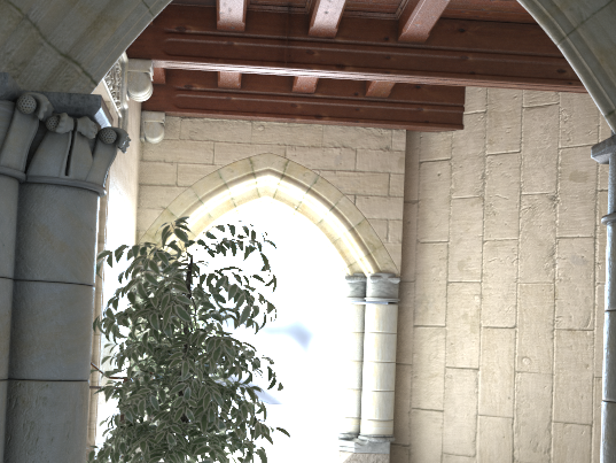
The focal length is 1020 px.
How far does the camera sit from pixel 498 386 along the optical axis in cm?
775

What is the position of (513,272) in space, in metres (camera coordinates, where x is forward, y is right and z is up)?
(7.78, 1.57, -0.32)

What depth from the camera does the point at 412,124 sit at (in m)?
8.19

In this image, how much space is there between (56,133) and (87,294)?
39 centimetres

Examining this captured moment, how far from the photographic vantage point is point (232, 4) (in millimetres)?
6101

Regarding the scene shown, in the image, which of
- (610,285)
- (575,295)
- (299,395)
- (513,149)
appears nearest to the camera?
(610,285)

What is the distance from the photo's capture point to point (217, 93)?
808 cm

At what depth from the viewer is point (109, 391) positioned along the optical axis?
3.63 m

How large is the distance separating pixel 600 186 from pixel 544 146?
56 cm

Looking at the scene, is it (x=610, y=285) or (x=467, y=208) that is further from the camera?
(x=467, y=208)

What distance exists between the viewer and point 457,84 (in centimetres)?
687

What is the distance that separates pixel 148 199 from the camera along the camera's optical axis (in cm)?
809

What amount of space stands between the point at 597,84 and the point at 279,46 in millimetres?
4201

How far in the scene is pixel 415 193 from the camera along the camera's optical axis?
8.45 metres

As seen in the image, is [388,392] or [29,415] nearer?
[29,415]

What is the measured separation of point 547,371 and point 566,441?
20.7 inches

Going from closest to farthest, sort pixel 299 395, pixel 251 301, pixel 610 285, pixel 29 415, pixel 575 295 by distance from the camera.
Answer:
pixel 29 415
pixel 610 285
pixel 251 301
pixel 575 295
pixel 299 395

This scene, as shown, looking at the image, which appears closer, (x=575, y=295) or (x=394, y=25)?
(x=394, y=25)

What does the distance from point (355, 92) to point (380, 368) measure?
2.20 metres

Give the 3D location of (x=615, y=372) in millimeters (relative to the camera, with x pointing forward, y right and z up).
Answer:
(2555, 774, -356)

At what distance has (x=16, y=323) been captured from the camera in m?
2.36

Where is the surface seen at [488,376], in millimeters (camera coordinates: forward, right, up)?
(7815, 1391, -1117)

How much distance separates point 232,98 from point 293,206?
1.00 m
